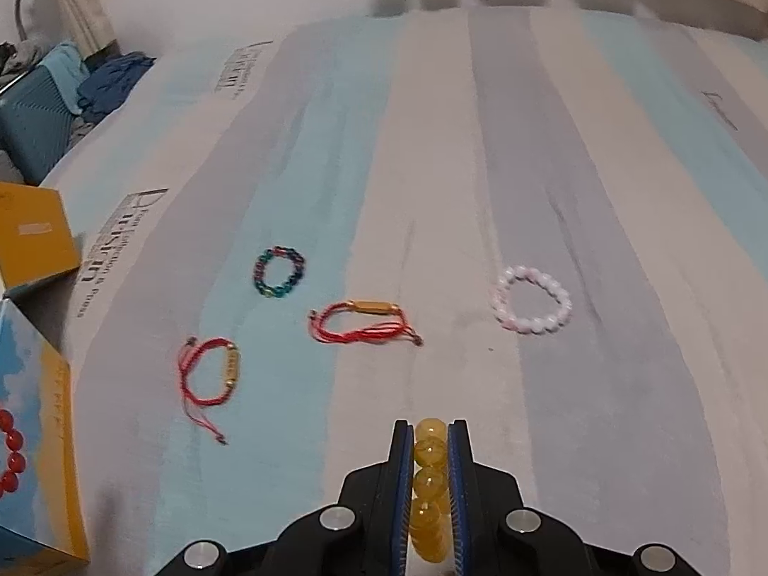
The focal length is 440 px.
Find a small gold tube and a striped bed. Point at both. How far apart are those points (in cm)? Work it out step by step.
Small gold tube: pixel (373, 306), depth ~ 36.5 cm
Striped bed: pixel (670, 291), depth ~ 36.9 cm
Gap across the image ~ 27.5 cm
Depth gap = 36.9 - 36.5 = 0.4 cm
Total distance = sqrt(gap across the image**2 + depth gap**2) = sqrt(27.5**2 + 0.4**2) = 27.5 cm
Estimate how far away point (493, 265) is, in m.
0.399
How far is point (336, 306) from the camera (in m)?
0.369
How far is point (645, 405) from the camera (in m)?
0.305
